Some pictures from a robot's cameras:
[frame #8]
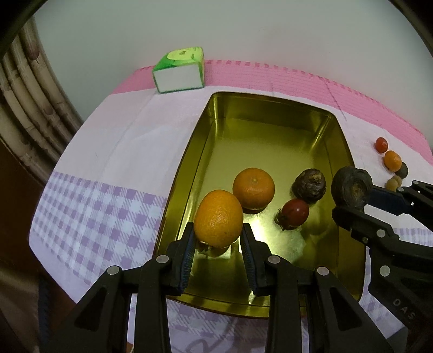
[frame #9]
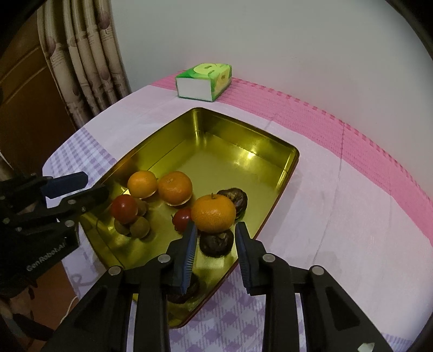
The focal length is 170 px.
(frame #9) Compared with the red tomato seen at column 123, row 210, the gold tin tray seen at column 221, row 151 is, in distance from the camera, farther.
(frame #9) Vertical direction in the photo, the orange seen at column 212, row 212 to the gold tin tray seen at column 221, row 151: up.
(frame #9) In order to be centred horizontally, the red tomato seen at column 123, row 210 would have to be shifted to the right.
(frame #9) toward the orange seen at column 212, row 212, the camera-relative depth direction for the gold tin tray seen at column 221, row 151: closer
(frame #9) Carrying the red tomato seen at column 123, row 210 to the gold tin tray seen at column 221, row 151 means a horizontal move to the right in the frame.
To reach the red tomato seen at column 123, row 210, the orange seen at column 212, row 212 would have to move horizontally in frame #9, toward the left.
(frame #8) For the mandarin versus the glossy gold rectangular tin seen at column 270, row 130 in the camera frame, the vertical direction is down.
